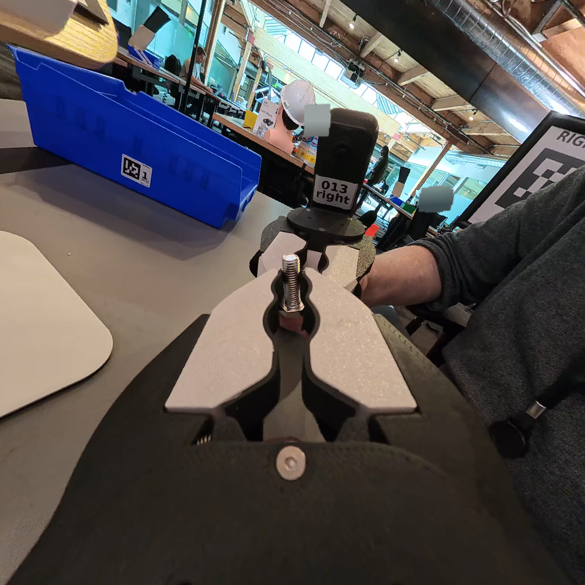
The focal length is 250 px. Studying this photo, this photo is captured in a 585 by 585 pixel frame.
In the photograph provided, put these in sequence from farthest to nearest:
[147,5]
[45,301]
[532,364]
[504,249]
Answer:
[147,5] → [504,249] → [532,364] → [45,301]

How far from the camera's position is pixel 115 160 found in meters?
0.340

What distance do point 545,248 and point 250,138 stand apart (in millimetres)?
1622

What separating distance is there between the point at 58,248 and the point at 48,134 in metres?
0.229

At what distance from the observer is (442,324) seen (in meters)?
0.446

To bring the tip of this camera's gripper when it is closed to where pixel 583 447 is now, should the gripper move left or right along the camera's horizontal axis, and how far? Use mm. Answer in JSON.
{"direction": "right", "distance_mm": 252}

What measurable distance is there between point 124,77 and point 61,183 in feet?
11.403

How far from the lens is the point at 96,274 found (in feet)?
0.714

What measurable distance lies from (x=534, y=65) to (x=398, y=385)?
4.846 metres

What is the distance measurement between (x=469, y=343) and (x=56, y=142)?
62.4 cm

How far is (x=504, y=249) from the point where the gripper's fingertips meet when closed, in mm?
373

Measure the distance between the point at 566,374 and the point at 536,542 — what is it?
0.966 ft

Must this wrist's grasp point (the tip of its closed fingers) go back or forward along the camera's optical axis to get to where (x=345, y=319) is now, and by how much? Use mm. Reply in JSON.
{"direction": "back", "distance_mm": 52}

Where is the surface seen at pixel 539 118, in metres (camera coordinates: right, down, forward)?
(3.529, -2.492, 3.512)

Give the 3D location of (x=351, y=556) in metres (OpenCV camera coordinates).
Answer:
(0.009, 0.041, 0.038)

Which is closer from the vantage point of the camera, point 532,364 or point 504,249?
point 532,364

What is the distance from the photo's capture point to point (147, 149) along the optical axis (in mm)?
329

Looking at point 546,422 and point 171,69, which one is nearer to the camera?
point 546,422

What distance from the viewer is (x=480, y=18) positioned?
8.932ft

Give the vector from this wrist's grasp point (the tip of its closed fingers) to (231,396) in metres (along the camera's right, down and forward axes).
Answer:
(-0.016, 0.039, -0.077)

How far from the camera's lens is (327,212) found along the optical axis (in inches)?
9.60

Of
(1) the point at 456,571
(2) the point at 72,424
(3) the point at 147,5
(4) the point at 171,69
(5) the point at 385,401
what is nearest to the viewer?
(1) the point at 456,571

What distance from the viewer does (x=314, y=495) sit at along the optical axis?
0.146 ft

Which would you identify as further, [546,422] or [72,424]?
[546,422]

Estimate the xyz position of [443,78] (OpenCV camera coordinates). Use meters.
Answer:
(2.182, -3.092, 3.540)

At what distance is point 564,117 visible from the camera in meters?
0.590

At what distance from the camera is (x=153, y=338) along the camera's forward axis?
0.195 meters
